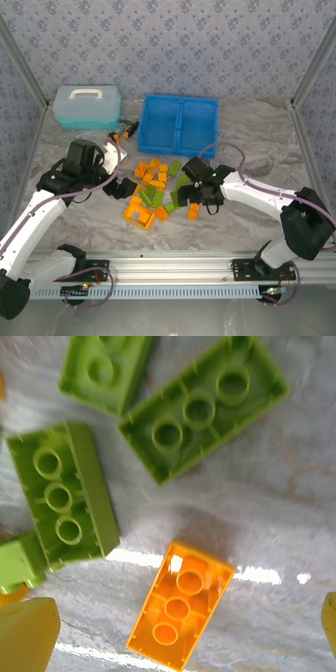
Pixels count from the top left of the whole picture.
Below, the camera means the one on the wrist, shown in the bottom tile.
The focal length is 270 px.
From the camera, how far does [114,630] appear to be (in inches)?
6.58

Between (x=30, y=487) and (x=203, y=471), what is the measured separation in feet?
0.267

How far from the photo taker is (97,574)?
6.32 inches

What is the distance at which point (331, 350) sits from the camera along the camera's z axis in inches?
4.33

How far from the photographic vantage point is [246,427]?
12.5 centimetres

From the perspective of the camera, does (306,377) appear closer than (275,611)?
Yes

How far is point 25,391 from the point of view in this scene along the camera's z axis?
14.4cm

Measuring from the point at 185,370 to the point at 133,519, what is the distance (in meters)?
0.078

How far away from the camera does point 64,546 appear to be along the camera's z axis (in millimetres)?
141

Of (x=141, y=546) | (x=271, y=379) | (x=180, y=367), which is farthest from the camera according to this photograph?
(x=141, y=546)

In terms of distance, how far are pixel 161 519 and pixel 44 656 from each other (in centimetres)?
7.7

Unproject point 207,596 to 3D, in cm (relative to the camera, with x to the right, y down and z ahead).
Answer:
(2.0, 4.6, 13.7)

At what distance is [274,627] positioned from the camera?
0.144 metres

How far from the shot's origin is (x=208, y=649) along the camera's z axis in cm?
15.6

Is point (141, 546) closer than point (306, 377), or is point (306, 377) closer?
point (306, 377)

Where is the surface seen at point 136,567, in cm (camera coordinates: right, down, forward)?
(-1.7, 3.5, 15.4)

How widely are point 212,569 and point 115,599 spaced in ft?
0.211
